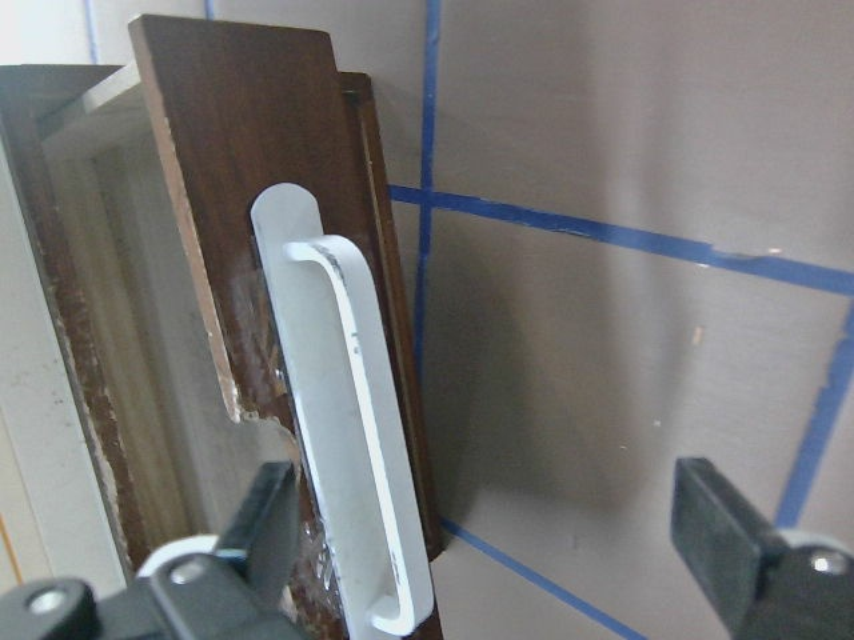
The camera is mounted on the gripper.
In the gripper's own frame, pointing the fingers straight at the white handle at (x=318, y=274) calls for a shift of 2.3 in left and 1.5 in up.
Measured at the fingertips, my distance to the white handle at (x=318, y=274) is 4.3 in.
